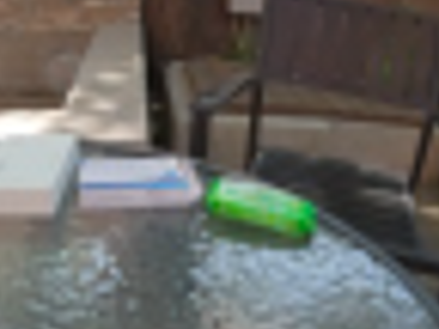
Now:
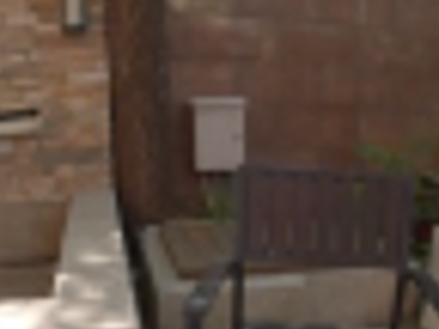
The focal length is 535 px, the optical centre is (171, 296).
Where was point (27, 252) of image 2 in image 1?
[48, 83]
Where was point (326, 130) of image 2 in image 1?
out of view
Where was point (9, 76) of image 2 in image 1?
out of view
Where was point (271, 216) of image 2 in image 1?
[296, 38]
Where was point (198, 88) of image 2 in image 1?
out of view
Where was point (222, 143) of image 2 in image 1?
out of view
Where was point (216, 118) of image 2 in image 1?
out of view
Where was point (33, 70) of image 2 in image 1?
out of view
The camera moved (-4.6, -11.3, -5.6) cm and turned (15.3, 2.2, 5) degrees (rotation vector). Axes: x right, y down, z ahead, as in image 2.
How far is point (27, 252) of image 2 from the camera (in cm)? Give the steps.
Same point in image 1: (48, 83)
Lens distortion: too large to triangulate
Depth: about 318.9 cm
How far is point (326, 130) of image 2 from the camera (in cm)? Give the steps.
Same point in image 1: out of view, so can't triangulate
Depth: about 343.6 cm
